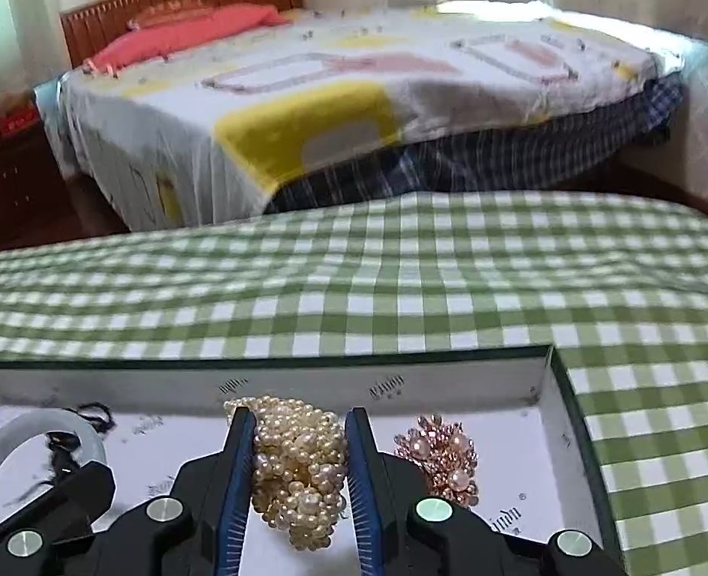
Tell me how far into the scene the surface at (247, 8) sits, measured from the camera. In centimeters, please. 188.2
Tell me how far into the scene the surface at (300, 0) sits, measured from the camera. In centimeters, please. 241.1
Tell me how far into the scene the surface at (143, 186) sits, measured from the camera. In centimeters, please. 73.9
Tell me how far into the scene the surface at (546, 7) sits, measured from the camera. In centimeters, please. 131.5
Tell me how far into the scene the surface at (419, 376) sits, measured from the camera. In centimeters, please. 20.4
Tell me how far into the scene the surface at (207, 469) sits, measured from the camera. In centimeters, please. 8.9
